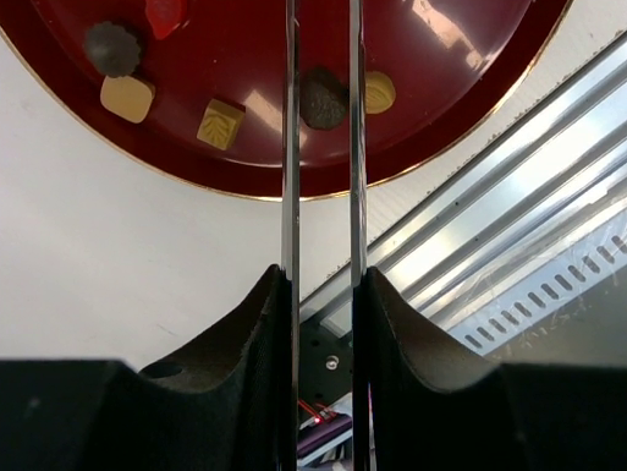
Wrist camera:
Q1. Tell me the distance from the viewpoint to the spot at (169, 85). Give it in meters. Number only.
A1. 0.277

Q2. I'd like to know the distance between the spot at (136, 277) and the spot at (0, 257). Give it in meters. Number only.
A2. 0.102

Q3. Work out how far the spot at (136, 277) is from the camera's viewpoint. Give it in meters. Number only.
A3. 0.358

